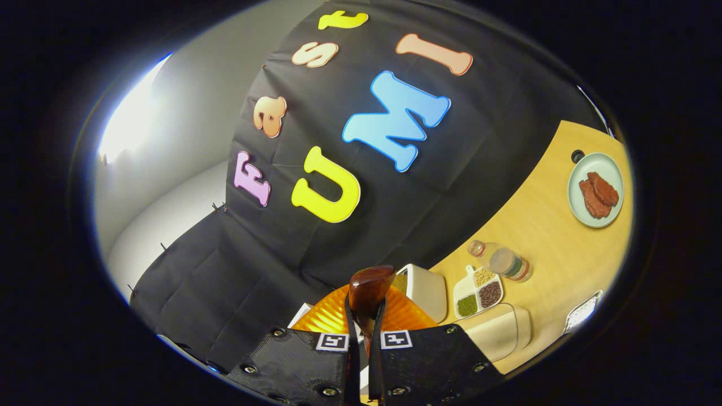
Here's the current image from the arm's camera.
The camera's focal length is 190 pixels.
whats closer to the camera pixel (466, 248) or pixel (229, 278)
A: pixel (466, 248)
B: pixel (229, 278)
A
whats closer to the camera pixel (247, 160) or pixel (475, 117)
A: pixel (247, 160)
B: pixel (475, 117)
B
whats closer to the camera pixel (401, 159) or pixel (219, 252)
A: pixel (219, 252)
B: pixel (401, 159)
B
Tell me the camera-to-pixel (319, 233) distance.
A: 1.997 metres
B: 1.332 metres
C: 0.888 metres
C
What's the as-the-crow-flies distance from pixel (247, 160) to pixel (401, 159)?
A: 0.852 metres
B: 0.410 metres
A
